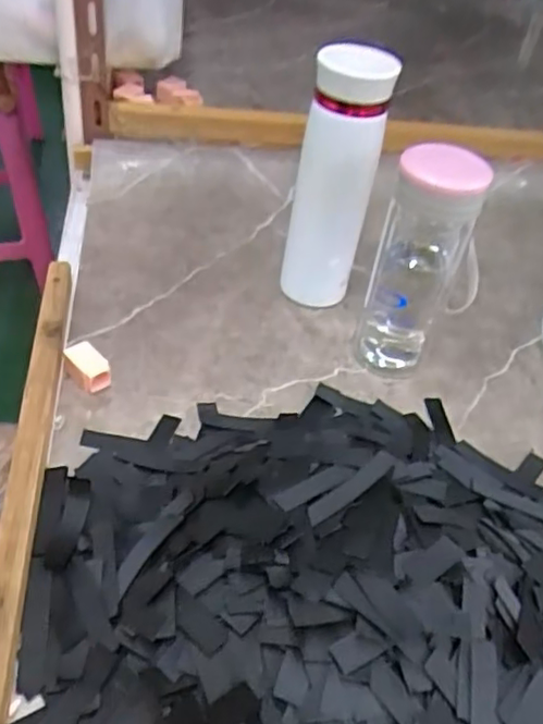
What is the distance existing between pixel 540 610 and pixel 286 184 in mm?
533

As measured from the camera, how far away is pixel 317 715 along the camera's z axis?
12.89 inches

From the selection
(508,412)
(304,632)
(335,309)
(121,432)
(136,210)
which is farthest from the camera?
(136,210)

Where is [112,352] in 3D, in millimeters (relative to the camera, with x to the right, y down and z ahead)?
(-136, -8, 580)

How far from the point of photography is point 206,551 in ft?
1.289

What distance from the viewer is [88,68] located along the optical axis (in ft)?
2.582

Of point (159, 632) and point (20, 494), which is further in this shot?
point (20, 494)

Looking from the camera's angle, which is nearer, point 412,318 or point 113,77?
point 412,318

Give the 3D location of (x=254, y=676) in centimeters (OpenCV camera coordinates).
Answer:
(-0.9, 16.2, 34.7)

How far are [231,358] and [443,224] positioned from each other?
0.674 feet

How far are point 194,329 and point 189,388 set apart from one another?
0.247ft

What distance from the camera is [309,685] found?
1.112 ft

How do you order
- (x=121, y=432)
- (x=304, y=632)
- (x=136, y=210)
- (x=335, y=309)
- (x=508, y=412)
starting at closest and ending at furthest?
1. (x=304, y=632)
2. (x=121, y=432)
3. (x=508, y=412)
4. (x=335, y=309)
5. (x=136, y=210)

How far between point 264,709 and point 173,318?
36.3 cm

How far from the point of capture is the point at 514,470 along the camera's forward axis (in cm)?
53.0

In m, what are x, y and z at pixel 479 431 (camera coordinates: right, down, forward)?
(0.170, 0.057, 0.561)

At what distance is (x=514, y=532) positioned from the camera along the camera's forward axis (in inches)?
18.64

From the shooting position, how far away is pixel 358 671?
33.5 cm

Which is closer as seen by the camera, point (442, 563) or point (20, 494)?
point (442, 563)

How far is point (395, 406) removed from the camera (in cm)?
56.4

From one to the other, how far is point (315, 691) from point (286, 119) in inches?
26.15

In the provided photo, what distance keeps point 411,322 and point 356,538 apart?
0.275m

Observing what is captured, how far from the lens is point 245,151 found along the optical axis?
82.8 centimetres
